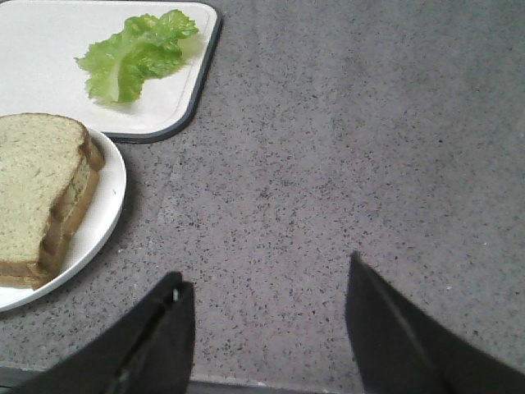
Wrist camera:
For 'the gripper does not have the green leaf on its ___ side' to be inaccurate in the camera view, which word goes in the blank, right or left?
left

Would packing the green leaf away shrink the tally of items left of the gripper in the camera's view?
yes

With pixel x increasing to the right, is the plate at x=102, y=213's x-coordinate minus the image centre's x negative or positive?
negative

